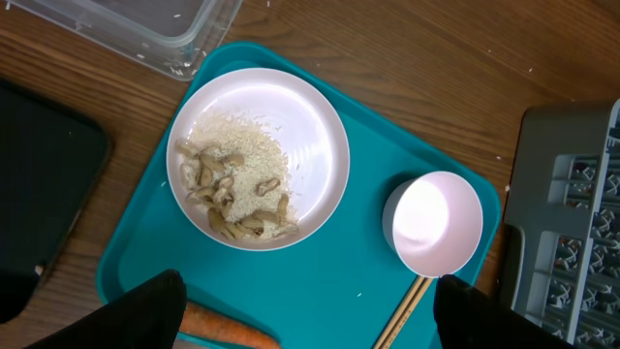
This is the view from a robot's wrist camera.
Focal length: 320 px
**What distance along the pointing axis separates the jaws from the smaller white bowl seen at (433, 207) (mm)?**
Still 267 millimeters.

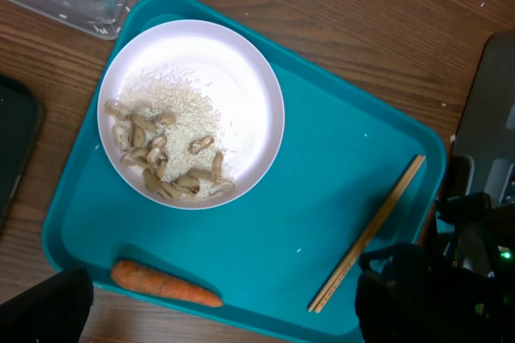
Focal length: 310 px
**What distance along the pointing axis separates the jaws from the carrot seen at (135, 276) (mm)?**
Still 158 millimeters.

